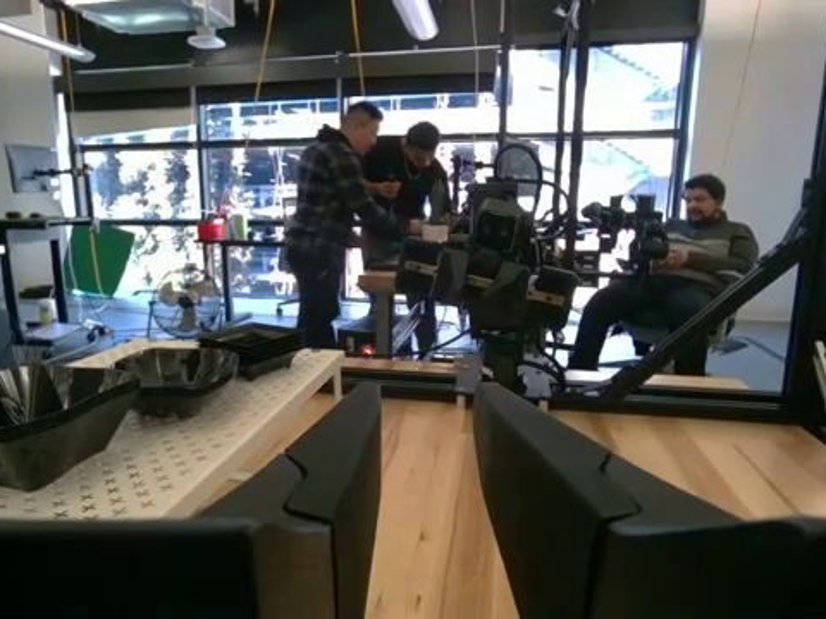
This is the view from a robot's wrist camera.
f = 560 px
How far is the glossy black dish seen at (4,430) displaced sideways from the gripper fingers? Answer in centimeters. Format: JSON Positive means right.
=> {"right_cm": -17.2}
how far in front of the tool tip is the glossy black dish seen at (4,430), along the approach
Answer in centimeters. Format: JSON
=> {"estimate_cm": 10.9}
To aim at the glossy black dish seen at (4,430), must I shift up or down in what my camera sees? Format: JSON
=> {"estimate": "down"}
